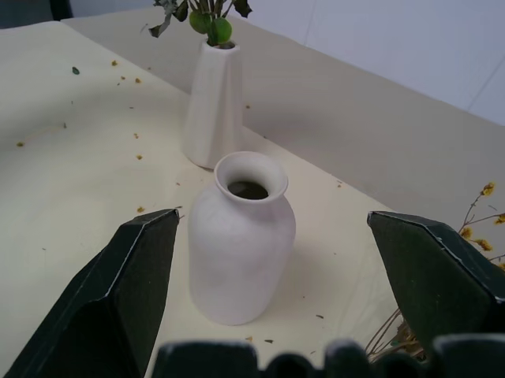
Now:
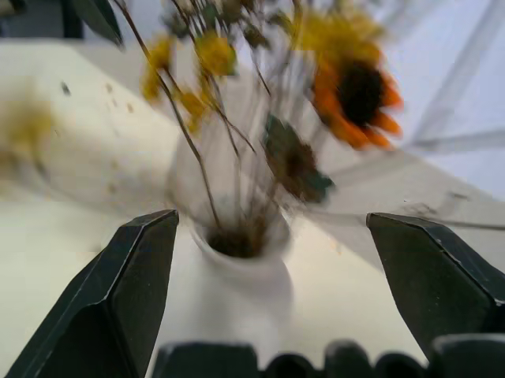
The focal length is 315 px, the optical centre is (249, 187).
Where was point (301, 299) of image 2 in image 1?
[310, 230]
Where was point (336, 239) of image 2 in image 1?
[338, 177]
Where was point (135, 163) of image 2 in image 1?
[153, 133]
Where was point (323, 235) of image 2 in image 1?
[326, 176]
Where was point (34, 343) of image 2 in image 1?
on the gripper
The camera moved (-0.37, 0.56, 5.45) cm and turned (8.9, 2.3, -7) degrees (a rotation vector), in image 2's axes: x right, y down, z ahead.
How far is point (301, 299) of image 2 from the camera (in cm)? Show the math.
Match in image 1: (310, 230)
Lens distortion: small
With the camera's turn undone = (310, 230) rotated by (-8.9, -2.3, 7) degrees = (290, 287)
Parallax in y = 287 - 299 = -12 px
Pixels from centre = 287 - 187 = 100 px
Depth = (focal length * move down - pixels from centre * move ahead) / parallax = (315 * 0.56 - 100 * 5.45) / (-12) = (176.4 - 545) / (-12) = -368.6 / (-12) = 30.7 cm
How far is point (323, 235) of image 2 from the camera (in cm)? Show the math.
Match in image 1: (326, 176)
Lens distortion: small
With the camera's turn undone = (326, 176) rotated by (-8.9, -2.3, 7) degrees = (311, 234)
Parallax in x = 311 - 323 = -12 px
Pixels from centre = 311 - 249 = 62 px
Depth = (focal length * move right - pixels from centre * move ahead) / parallax = (315 * (-0.37) - 62 * 5.45) / (-12) = (-116.55 - 337.9) / (-12) = -454.45 / (-12) = 37.9 cm
